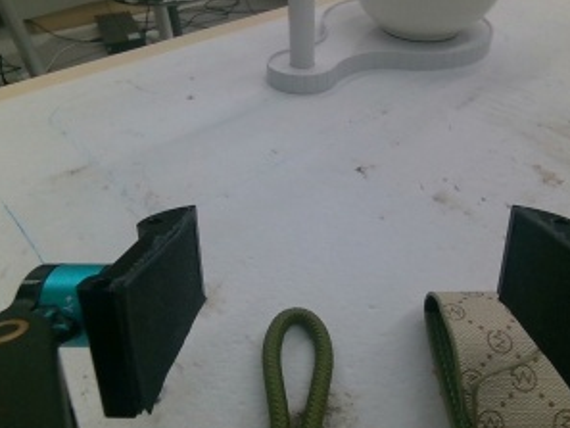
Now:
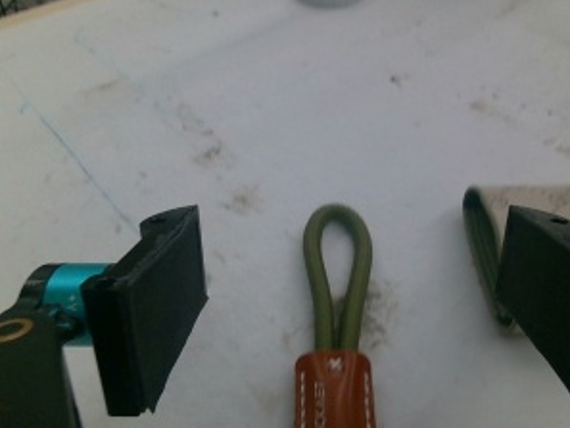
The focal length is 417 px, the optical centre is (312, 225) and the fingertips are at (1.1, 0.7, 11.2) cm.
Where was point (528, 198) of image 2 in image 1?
[485, 308]
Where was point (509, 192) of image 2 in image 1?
[467, 301]
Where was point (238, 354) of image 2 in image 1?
out of view
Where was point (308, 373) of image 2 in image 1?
out of view
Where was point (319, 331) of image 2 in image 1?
out of view
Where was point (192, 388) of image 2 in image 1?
out of view
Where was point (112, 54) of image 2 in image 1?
[84, 137]
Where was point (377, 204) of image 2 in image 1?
[339, 305]
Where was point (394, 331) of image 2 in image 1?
out of view
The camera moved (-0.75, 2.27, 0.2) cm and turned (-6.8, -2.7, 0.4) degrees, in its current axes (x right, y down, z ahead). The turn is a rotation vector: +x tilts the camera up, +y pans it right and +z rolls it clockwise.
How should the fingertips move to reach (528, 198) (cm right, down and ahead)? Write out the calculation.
In image 1: (485, 308)
Lens distortion: small
With the camera's turn undone = (485, 308) rotated by (6.8, 2.7, -0.4) degrees = (506, 257)
Disparity in y = 257 - 198 = 59 px
Pixels from centre = 257 - 225 = 32 px
Depth = (focal length * move down - pixels from centre * move ahead) / disparity = (417 * 2.27 - 32 * 0.2) / 59 = (946.59 - 6.4) / 59 = 940.19 / 59 = 15.9 cm
Right of the camera = (x - centre x) * depth / focal length = (528 - 312) * 15.9 / 417 = 8.2 cm
Down from the camera = (y - centre y) * depth / focal length = (198 - 225) * 15.9 / 417 = -1.0 cm
Offset = (right, down, depth) - fingertips = (8.2, -1.0, 15.9) - (1.1, 0.7, 11.2) = (7.1, -1.7, 4.7) cm
Is that point where the fingertips would close? no
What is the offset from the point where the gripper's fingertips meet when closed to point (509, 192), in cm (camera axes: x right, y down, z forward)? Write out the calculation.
In image 1: (467, 301)
Lens distortion: small
With the camera's turn undone = (467, 301) rotated by (6.8, 2.7, -0.4) degrees = (488, 251)
Disparity in y = 251 - 192 = 59 px
Pixels from centre = 251 - 225 = 26 px
Depth = (focal length * move down - pixels from centre * move ahead) / disparity = (417 * 2.27 - 26 * 0.2) / 59 = (946.59 - 5.2) / 59 = 941.39 / 59 = 16.0 cm
Right of the camera = (x - centre x) * depth / focal length = (509 - 312) * 16.0 / 417 = 7.6 cm
Down from the camera = (y - centre y) * depth / focal length = (192 - 225) * 16.0 / 417 = -1.3 cm
Offset = (right, down, depth) - fingertips = (7.6, -1.3, 16.0) - (1.1, 0.7, 11.2) = (6.5, -2.0, 4.8) cm
Is that point where the fingertips would close? no
